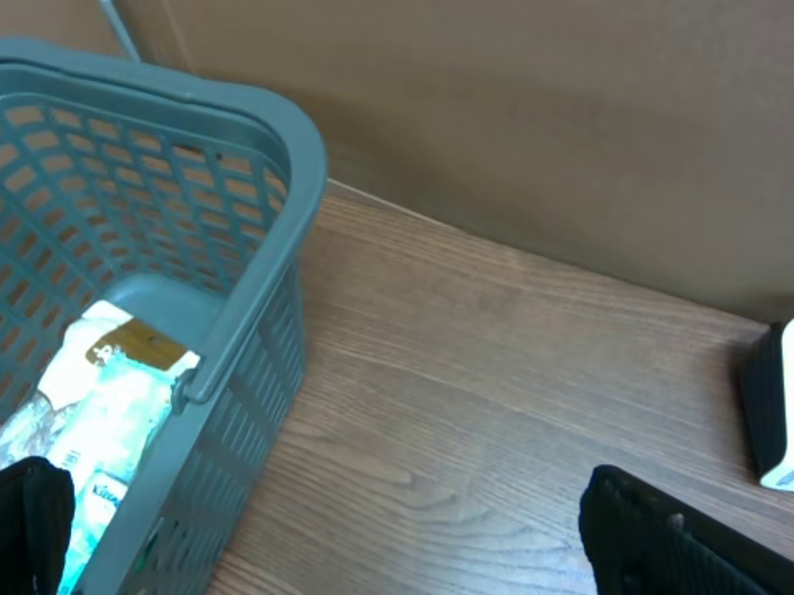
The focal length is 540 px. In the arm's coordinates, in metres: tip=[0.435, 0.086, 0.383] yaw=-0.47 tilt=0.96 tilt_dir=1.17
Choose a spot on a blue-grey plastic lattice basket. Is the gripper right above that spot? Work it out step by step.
Blue-grey plastic lattice basket: at (60, 179)
Going straight down, the gripper lands at: (363, 570)
Error right in the image ≈ -0.233 m
Error up in the image ≈ 0.275 m
Image right, in the arm's axes = (cos(yaw), sin(yaw)) = (cos(-0.47), sin(-0.47)) = (0.892, -0.453)
Image up, in the arm's axes = (-sin(yaw), cos(yaw)) = (0.453, 0.892)
Move = error right · image right + error up · image up = -0.233 · (0.892, -0.453) + 0.275 · (0.453, 0.892) = (-0.083, 0.351) m
New position = tip + move = (0.435, 0.086) + (-0.083, 0.351) = (0.352, 0.437) m
Distance to move = √((-0.083)² + 0.351²) = 0.361 m
Lined up (within 0.02 m)? 0.361 ≥ 0.02, so no
